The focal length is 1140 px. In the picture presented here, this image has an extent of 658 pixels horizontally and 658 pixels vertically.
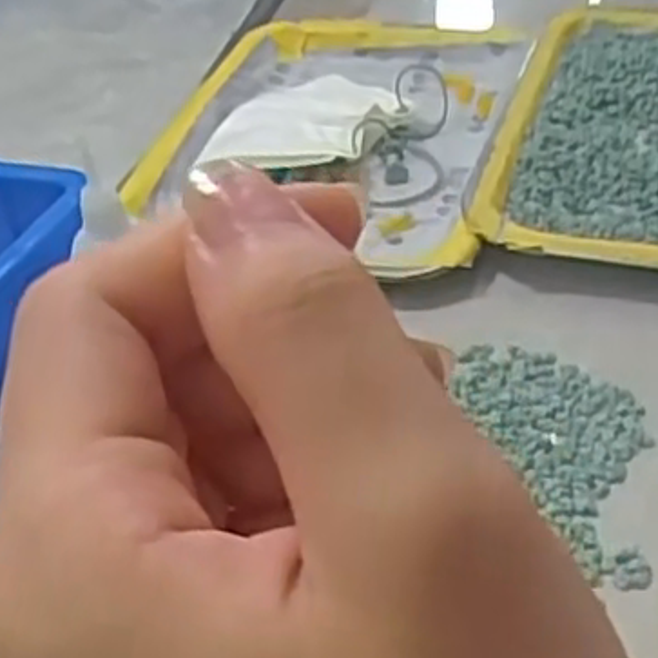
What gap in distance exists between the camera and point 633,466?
1.360 ft

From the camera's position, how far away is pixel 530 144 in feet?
1.88

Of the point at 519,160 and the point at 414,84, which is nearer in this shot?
the point at 519,160

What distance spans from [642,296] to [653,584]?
156mm

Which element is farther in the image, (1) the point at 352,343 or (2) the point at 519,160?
(2) the point at 519,160

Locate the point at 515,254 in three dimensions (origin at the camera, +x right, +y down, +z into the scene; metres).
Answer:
(0.082, -0.033, 0.502)

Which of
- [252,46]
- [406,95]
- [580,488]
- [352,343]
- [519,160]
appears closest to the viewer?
[352,343]

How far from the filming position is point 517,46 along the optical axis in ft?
2.25

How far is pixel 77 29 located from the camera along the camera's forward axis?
0.82 m

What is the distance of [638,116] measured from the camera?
2.038 feet

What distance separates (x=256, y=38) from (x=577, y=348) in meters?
0.35

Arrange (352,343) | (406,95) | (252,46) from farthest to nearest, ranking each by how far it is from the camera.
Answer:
(252,46) → (406,95) → (352,343)

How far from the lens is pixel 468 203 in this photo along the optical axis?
54.1 cm

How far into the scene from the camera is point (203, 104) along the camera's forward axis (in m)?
0.65

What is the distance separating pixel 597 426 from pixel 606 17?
1.166 feet

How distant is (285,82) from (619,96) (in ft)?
0.66

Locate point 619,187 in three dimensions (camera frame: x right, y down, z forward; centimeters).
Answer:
(14.2, -6.9, 55.4)

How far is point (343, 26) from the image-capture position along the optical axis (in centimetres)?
72.8

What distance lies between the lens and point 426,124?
635 mm

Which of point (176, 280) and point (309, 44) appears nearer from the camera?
point (176, 280)

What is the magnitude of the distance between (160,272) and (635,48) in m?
0.60

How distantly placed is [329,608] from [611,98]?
0.57 meters

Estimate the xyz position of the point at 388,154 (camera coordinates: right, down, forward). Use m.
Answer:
(0.032, -0.093, 0.604)
